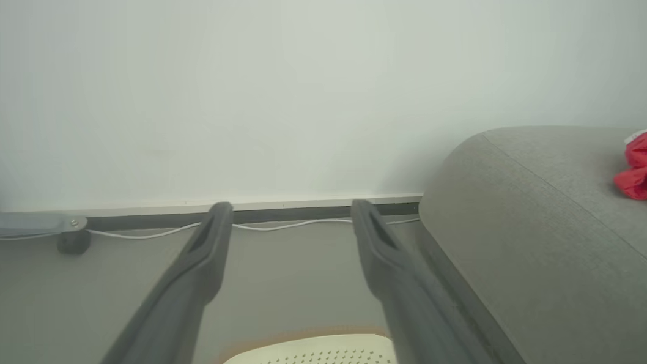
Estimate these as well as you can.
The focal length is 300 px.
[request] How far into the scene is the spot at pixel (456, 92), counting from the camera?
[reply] About 692 mm.
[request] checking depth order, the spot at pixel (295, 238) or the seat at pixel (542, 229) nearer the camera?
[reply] The seat at pixel (542, 229).
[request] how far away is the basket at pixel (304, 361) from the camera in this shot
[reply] About 426 mm.
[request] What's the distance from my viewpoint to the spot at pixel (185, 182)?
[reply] About 658 mm.
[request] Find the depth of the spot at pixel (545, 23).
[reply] About 637 mm.
